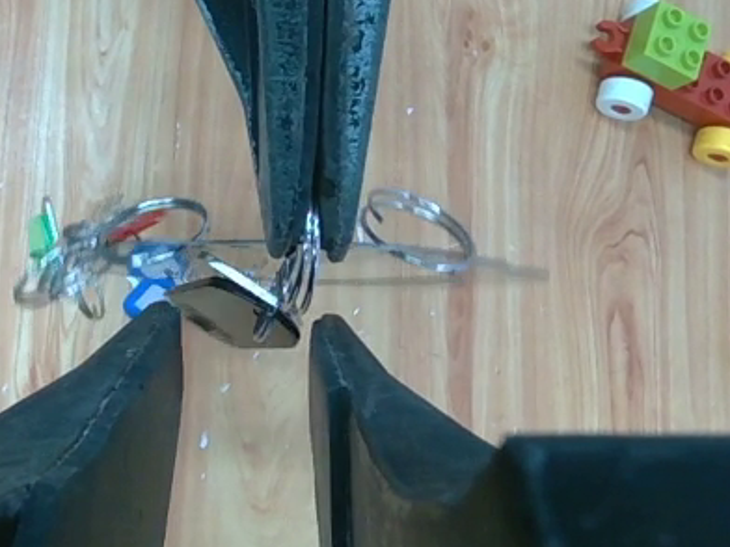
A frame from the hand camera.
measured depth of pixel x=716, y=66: 0.439 meters.
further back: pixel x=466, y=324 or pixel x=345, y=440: Pixel x=466, y=324.
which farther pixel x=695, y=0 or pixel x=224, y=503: Pixel x=695, y=0.
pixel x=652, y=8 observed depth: 0.414 meters.
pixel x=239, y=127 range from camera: 0.385 meters.
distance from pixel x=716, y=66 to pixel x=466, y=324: 0.192 meters.
